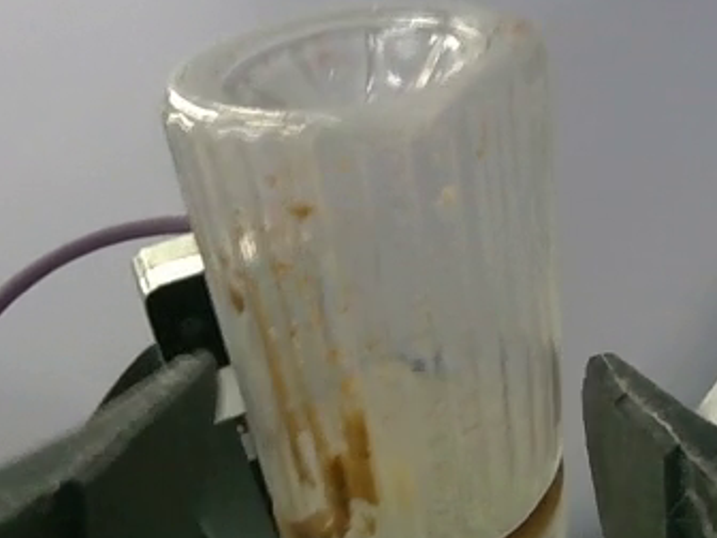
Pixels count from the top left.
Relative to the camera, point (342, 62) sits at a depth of 13.5 centimetres.
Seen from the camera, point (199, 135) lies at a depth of 10.9 centimetres.
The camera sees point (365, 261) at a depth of 11.1 centimetres.
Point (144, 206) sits 78.2 centimetres from the camera.
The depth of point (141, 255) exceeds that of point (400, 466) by 14.8 centimetres.
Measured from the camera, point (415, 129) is 10.3 centimetres away.
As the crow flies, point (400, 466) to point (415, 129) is 5.3 centimetres.
